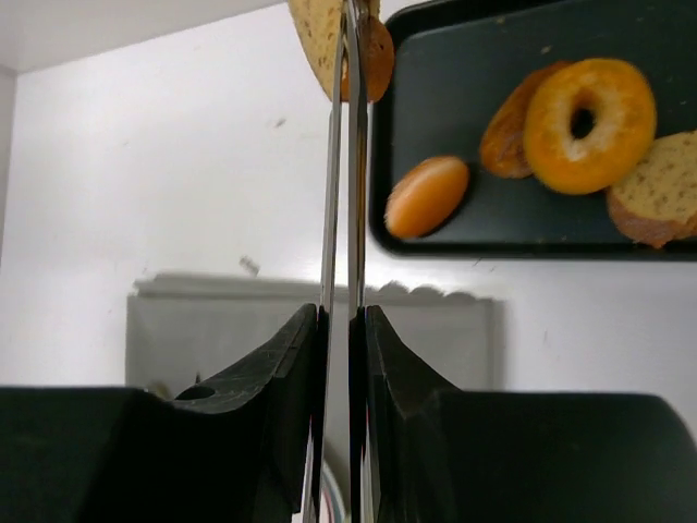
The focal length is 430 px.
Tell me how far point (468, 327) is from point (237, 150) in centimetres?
34.1

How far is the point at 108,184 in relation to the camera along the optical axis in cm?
61.7

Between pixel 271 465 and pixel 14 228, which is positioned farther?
pixel 14 228

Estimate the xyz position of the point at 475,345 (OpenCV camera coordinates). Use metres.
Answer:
(0.098, 0.074, 0.359)

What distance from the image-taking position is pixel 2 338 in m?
0.712

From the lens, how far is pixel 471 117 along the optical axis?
396 mm

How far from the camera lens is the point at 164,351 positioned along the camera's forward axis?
530 mm

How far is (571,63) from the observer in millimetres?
350

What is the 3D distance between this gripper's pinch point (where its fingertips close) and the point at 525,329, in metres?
0.266

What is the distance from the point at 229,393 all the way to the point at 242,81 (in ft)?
1.707

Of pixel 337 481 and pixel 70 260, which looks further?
pixel 70 260

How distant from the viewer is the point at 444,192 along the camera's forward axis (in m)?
0.364

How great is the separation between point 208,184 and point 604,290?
0.446 m

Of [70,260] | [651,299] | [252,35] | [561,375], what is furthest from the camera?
[70,260]

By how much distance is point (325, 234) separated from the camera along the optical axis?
43.6cm

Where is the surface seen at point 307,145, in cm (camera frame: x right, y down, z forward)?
(-5.6, -12.5, 47.2)

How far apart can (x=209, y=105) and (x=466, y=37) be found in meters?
0.322

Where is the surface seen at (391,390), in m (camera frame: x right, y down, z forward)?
(0.006, 0.023, 0.075)

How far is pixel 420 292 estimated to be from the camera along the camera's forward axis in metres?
0.406

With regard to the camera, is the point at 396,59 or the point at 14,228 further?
the point at 14,228

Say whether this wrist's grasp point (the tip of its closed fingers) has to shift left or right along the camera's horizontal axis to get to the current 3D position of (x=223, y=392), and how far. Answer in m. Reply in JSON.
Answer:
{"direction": "left", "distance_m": 0.017}

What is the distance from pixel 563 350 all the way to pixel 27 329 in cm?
77.8

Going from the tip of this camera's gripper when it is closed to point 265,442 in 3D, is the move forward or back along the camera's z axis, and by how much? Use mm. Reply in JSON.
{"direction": "back", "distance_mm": 85}

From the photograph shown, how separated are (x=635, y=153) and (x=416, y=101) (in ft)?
0.662

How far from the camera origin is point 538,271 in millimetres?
364

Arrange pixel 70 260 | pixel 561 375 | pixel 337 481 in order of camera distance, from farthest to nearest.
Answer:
pixel 70 260, pixel 337 481, pixel 561 375

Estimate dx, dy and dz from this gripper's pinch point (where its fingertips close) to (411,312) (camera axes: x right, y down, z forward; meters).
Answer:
(0.054, 0.030, 0.240)
